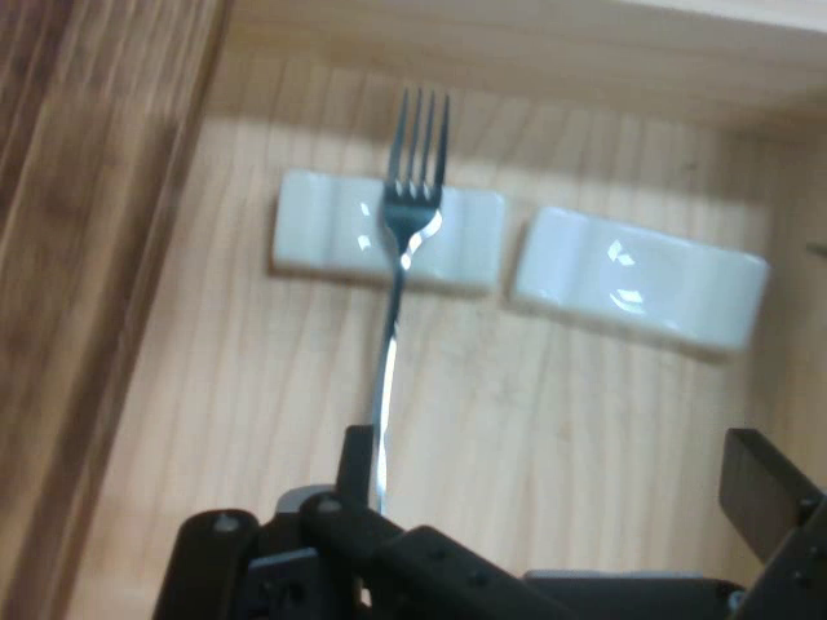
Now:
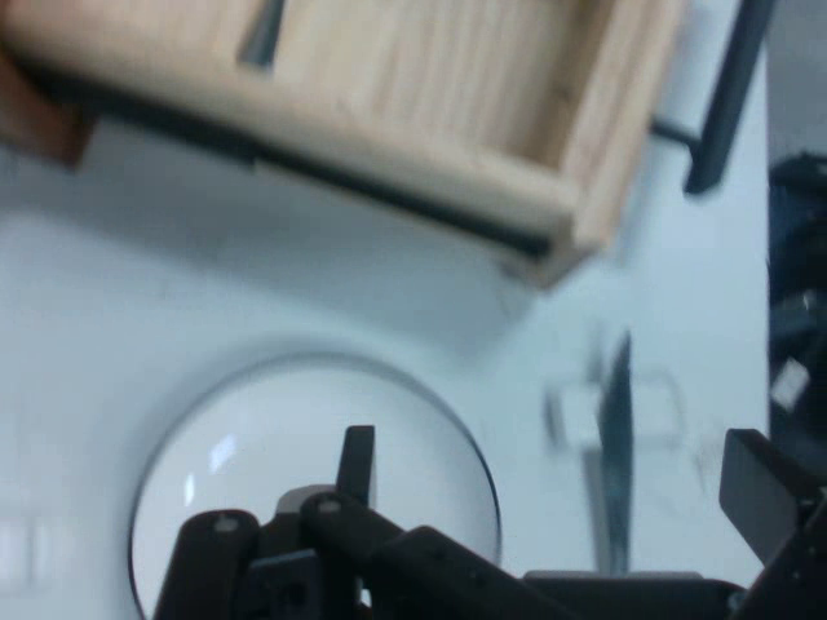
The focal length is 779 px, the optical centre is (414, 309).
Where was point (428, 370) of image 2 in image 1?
out of view
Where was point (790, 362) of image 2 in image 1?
out of view
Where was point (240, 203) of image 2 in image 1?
out of view
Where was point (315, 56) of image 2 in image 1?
[444, 498]
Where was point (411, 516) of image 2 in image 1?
out of view
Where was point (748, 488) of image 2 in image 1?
on the gripper
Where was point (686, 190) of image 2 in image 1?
out of view
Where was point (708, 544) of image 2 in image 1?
out of view
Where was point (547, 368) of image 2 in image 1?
out of view
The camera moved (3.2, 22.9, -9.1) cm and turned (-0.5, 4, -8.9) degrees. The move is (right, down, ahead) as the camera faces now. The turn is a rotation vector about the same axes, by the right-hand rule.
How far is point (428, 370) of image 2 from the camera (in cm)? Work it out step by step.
Same point in image 1: out of view, so can't triangulate
Depth by eye ≈ 43.0 cm
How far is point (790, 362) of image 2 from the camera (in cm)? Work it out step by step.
Same point in image 1: out of view, so can't triangulate
Depth by eye ≈ 73.2 cm
